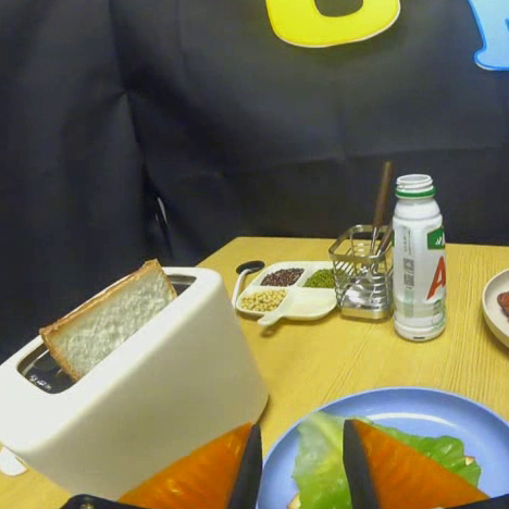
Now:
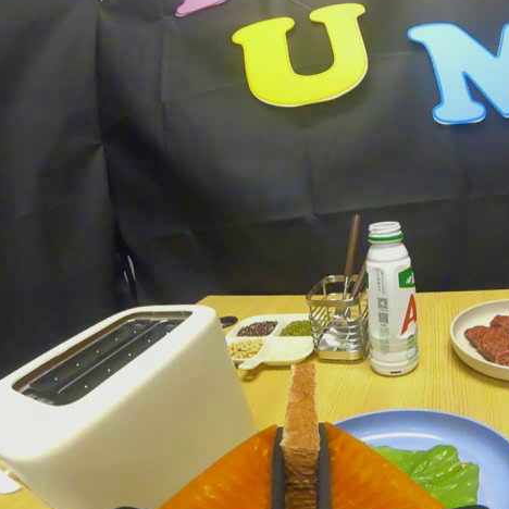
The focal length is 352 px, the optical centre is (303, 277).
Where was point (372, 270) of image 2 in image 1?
[399, 227]
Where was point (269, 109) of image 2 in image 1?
[295, 50]
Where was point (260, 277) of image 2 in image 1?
[291, 218]
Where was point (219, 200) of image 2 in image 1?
[247, 143]
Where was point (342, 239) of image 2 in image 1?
[373, 184]
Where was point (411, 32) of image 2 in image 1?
out of view
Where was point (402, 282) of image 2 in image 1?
[431, 243]
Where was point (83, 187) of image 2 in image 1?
[106, 137]
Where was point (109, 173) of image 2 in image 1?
[134, 121]
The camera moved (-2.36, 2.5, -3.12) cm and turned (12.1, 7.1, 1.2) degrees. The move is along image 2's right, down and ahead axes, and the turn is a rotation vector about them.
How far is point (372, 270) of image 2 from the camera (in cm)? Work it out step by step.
Match in image 1: (399, 227)
Lens distortion: too large to triangulate
Depth by eye ≈ 38.8 cm
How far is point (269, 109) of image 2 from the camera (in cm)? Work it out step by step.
Match in image 1: (295, 50)
Lens distortion: too large to triangulate
Depth by eye ≈ 68.3 cm
